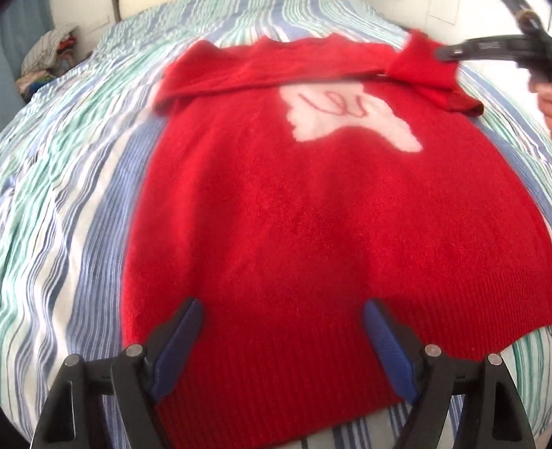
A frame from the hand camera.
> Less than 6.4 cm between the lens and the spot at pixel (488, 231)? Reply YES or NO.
NO
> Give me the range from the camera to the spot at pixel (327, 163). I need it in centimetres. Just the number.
15.5
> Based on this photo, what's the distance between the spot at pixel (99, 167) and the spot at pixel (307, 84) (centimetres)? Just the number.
23.1
